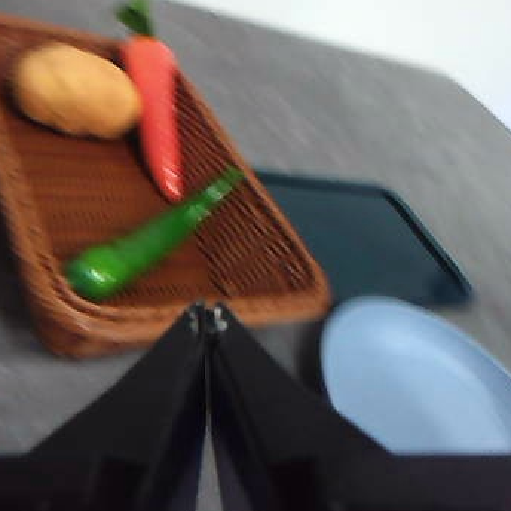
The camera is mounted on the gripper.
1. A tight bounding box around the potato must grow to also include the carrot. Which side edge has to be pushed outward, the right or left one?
right
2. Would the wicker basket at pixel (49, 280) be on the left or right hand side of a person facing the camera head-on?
right
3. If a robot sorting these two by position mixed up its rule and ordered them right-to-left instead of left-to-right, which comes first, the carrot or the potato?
the carrot
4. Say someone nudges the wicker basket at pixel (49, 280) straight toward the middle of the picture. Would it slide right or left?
right
